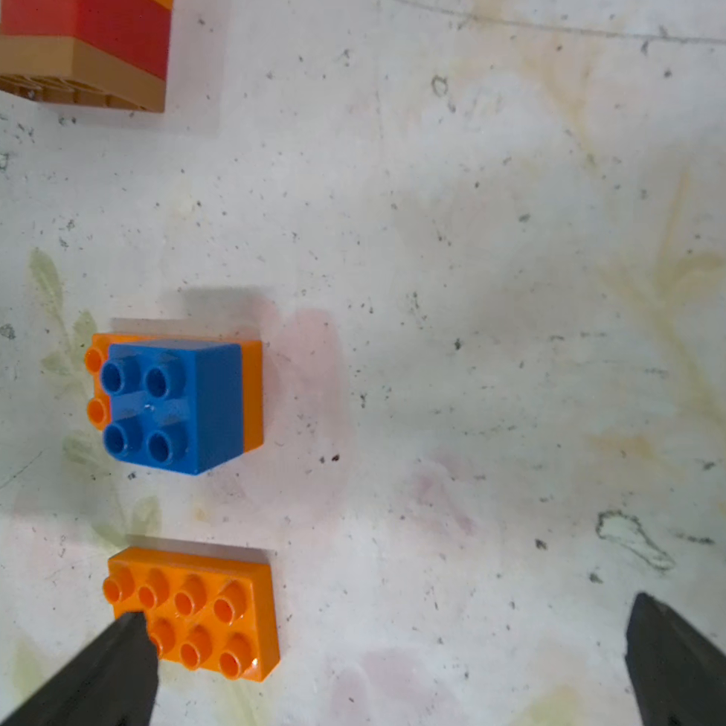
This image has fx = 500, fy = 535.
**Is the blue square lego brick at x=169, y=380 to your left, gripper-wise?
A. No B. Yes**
B. Yes

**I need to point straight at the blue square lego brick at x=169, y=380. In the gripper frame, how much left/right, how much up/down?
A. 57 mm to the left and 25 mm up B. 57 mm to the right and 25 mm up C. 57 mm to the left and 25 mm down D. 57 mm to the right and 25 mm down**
A. 57 mm to the left and 25 mm up

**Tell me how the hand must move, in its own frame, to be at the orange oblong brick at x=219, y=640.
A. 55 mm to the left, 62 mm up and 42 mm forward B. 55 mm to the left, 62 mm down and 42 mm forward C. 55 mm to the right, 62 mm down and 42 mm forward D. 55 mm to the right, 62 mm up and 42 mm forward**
B. 55 mm to the left, 62 mm down and 42 mm forward

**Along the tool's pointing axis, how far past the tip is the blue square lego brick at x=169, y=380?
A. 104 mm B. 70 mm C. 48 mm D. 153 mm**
C. 48 mm

